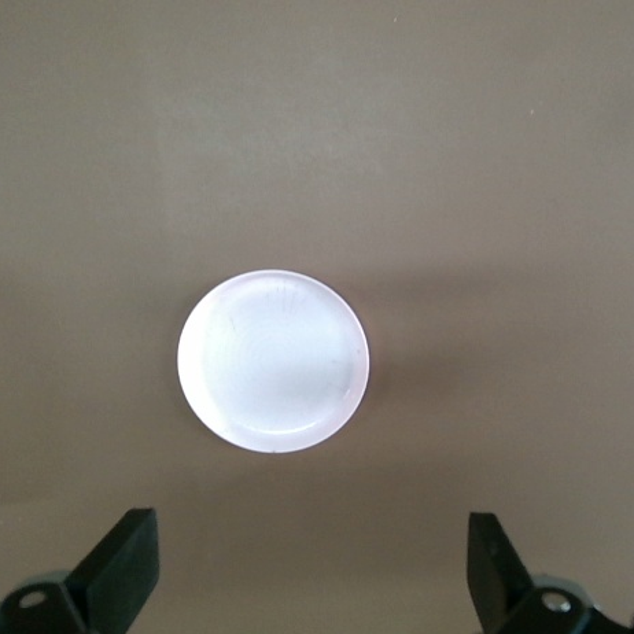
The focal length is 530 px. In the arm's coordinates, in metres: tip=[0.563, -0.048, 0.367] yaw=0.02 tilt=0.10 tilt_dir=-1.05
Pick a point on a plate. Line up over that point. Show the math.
Plate: at (272, 356)
Going straight down, the gripper lands at: (321, 318)
Gap right in the picture ≈ -0.049 m
Gap up in the picture ≈ -0.038 m
Picture right, in the arm's axes = (cos(yaw), sin(yaw)) = (cos(0.02), sin(0.02)) = (1.000, 0.020)
Picture up, in the arm's axes = (-sin(yaw), cos(yaw)) = (-0.020, 1.000)
Move = gap right × picture right + gap up × picture up = -0.049 × (1.000, 0.020) + (-0.038) × (-0.020, 1.000) = (-0.048, -0.039) m
Goal = tip + move = (0.563, -0.048) + (-0.048, -0.039) = (0.515, -0.087) m
Length of the move = √((-0.048)² + (-0.039)²) = 0.062 m
Lined up before moving (within 0.02 m)? 0.062 ≥ 0.02, so no
